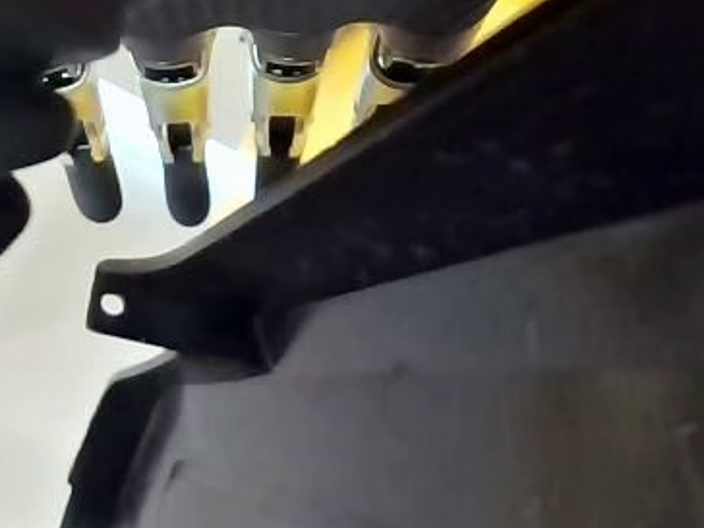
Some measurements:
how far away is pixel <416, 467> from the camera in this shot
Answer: 10.8 centimeters
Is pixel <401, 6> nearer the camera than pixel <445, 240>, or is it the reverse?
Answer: Pixel <401, 6>
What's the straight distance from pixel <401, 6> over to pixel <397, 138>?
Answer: 1.7 centimeters
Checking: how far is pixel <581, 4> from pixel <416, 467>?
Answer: 7.4 centimeters
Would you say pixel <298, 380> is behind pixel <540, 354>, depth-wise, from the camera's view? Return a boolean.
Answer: True
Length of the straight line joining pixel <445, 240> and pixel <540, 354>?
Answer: 2.5 centimeters
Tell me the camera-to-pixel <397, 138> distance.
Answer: 8.9 centimeters
